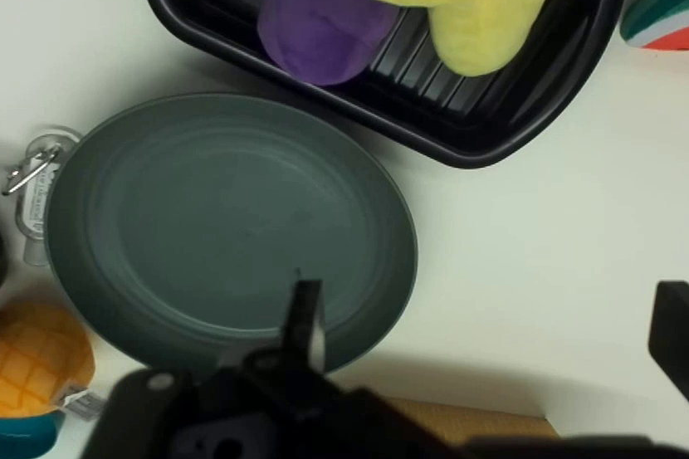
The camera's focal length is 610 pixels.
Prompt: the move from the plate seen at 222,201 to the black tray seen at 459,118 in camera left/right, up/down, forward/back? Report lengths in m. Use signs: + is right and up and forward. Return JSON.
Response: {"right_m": 0.163, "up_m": 0.053, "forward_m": -0.034}

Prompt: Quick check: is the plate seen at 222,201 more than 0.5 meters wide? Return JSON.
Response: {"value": false}

